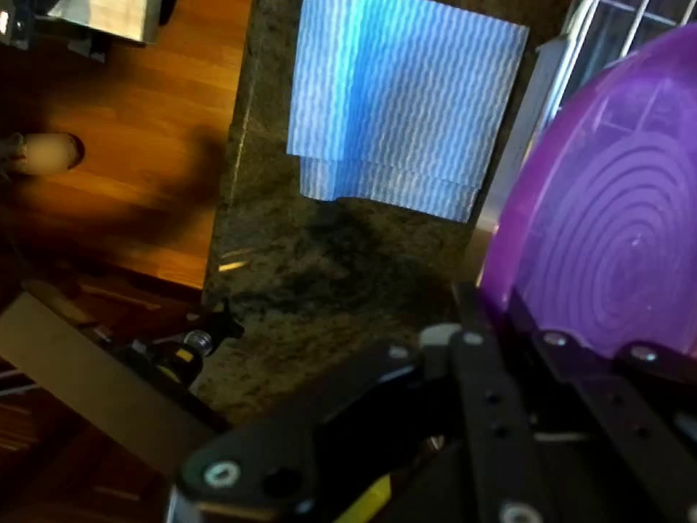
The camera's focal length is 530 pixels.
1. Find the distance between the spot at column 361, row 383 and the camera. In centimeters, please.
about 10.8 centimeters
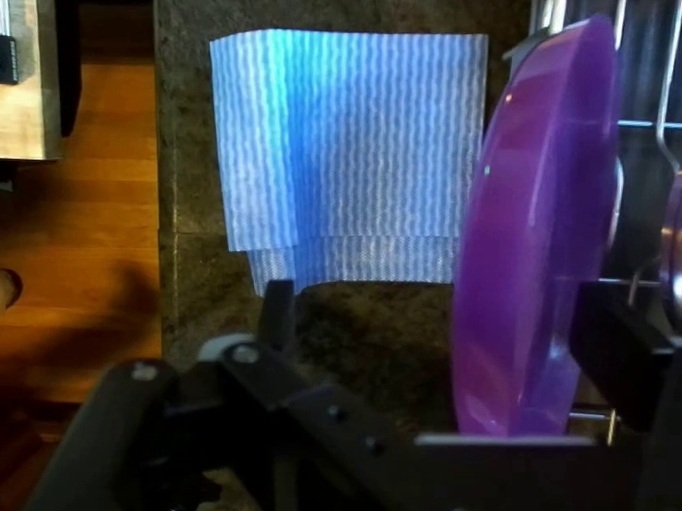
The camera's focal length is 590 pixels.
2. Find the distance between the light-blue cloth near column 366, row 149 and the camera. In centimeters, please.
about 38.5 centimeters
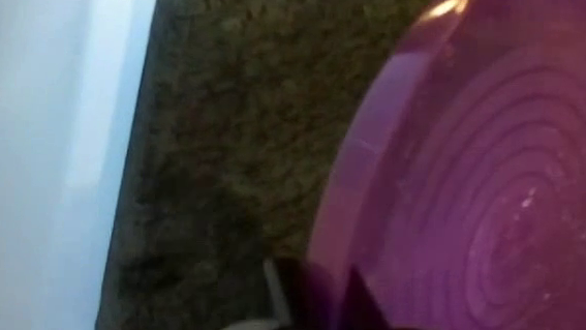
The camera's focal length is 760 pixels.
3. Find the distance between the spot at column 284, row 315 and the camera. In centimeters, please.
about 14.0 centimeters
